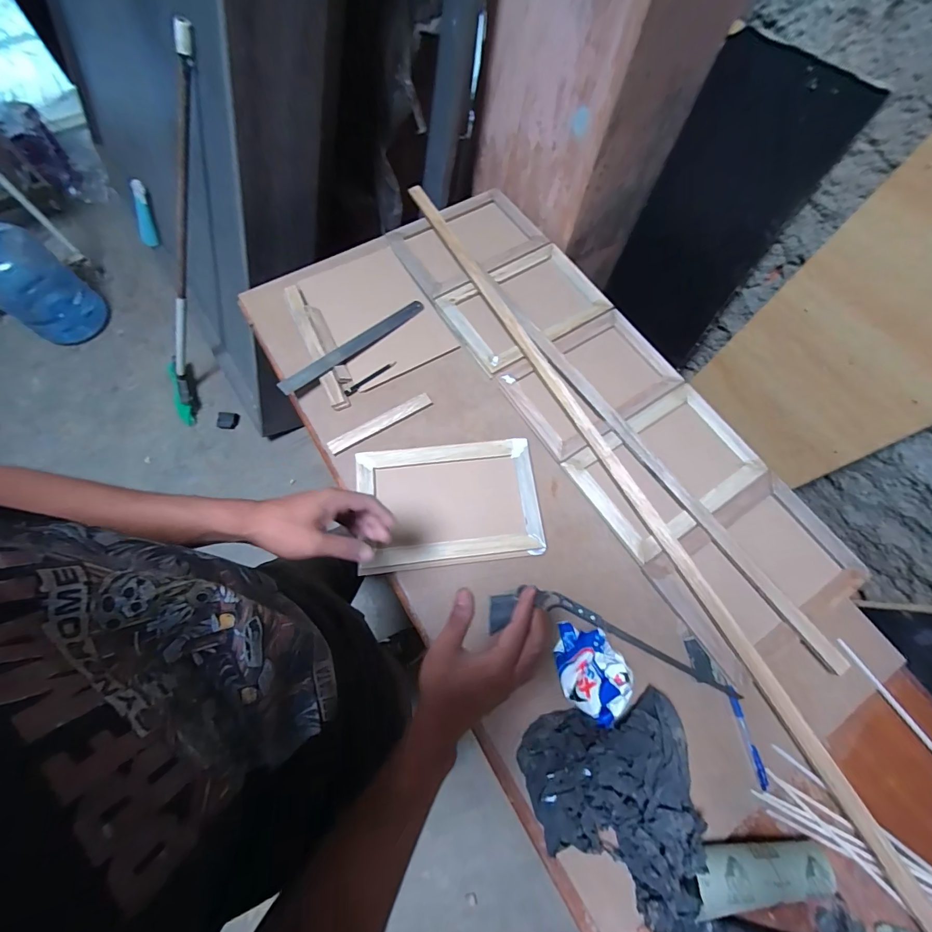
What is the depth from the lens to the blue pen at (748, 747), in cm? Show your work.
Opposite edges: (733, 694), (767, 791)
Physical size parallel to the image plane ≈ 14.3 cm
Size in pixels = sqrt((767 - 733)^2 + (791 - 694)^2) = 103 px
Focal length ≈ 410 px
Distance = focal length * physical size / size in pixels = 410 * 14.3 / 103 = 56.9 cm
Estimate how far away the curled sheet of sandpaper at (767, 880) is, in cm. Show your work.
Opposite edges: (697, 883), (834, 874)
Physical size parallel to the image plane ≈ 16.8 cm
Size in pixels = sqrt((834 - 697)^2 + (883 - 874)^2) = 137 px
Distance = focal length * physical size / size in pixels = 410 * 16.8 / 137 = 50.3 cm
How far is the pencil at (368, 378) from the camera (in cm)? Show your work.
Opposite edges: (346, 394), (396, 362)
Physical size parallel to the image plane ≈ 10.9 cm
Size in pixels = sqrt((396 - 346)^2 + (394 - 362)^2) = 59 px
Distance = focal length * physical size / size in pixels = 410 * 10.9 / 59 = 75.7 cm
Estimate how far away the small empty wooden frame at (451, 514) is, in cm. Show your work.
Opposite edges: (358, 490), (533, 473)
Physical size parallel to the image plane ≈ 29.6 cm
Size in pixels = sqrt((533 - 358)^2 + (490 - 473)^2) = 176 px
Distance = focal length * physical size / size in pixels = 410 * 29.6 / 176 = 69.0 cm
